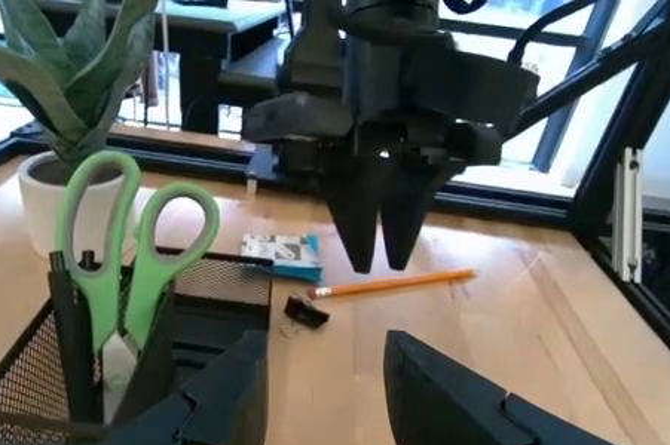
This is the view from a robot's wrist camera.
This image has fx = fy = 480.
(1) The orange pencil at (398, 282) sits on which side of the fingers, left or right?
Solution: right
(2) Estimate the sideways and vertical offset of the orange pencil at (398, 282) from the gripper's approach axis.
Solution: 100 millimetres right and 111 millimetres down.
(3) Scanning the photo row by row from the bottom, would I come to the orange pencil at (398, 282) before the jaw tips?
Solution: No.
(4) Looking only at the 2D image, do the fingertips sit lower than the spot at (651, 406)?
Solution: No.
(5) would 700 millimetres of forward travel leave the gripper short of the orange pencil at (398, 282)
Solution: No.
